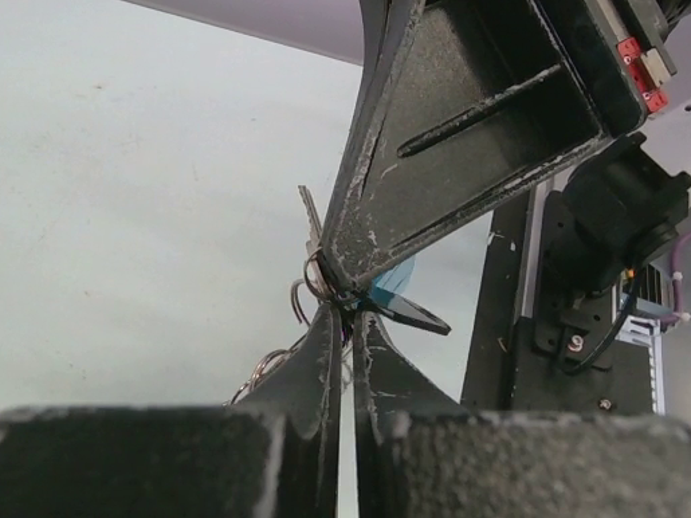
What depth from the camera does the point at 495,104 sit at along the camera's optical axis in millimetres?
140

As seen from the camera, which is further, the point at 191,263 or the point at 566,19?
the point at 191,263

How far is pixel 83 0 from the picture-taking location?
2.293 feet

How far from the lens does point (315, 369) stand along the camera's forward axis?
3.78 inches

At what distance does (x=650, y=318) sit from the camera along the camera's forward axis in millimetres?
486

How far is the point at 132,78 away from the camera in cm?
61.6

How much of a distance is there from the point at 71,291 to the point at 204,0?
0.512m

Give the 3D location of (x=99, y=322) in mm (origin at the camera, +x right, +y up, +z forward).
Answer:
(-201, -52, 431)

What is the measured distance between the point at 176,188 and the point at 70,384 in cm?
21.1

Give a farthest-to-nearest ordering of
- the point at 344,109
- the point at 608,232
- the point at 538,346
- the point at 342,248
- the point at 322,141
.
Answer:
1. the point at 344,109
2. the point at 322,141
3. the point at 538,346
4. the point at 608,232
5. the point at 342,248

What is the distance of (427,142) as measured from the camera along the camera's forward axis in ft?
0.444

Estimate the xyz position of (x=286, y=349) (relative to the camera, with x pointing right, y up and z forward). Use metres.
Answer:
(-0.048, -0.074, 0.432)

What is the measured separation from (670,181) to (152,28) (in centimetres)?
62.4

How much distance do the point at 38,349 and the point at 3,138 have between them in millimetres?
257

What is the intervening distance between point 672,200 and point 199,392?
0.378 meters

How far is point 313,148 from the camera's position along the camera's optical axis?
0.580 m

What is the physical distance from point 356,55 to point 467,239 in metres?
0.366

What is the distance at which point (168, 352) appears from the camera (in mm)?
422

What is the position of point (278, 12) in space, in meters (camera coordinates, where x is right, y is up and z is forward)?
(-0.095, 0.349, 0.738)

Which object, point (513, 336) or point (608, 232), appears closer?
point (608, 232)

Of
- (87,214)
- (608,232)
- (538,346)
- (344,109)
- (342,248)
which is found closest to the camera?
(342,248)

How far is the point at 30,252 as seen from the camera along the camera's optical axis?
1.518 ft

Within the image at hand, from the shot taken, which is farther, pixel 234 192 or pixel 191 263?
pixel 234 192
